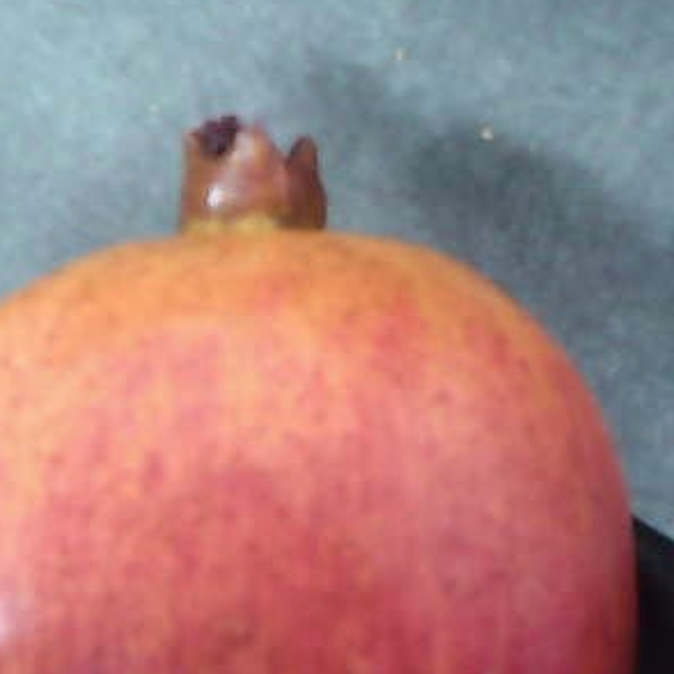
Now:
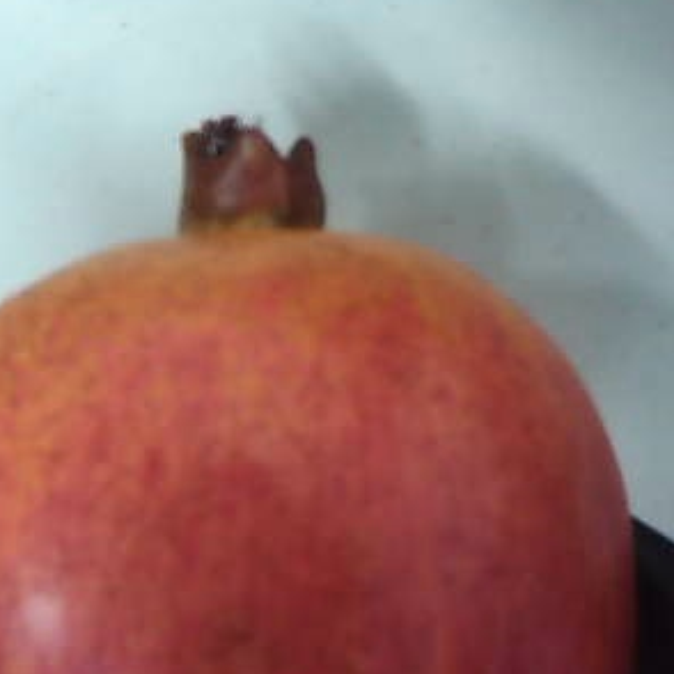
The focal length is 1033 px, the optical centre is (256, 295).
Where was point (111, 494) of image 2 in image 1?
moved
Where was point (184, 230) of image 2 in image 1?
moved
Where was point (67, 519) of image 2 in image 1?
moved
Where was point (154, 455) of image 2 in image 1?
moved
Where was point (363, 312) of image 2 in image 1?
moved
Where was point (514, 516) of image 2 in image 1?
moved
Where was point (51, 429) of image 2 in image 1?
moved
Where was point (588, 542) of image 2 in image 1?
on the gripper
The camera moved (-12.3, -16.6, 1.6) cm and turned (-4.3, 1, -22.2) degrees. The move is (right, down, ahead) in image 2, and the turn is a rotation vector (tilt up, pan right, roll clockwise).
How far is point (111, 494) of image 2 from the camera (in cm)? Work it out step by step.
In image 1: it moved, so can't triangulate
Depth ≈ 7.8 cm
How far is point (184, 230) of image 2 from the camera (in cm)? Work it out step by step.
In image 1: it moved, so can't triangulate
Depth ≈ 10.3 cm
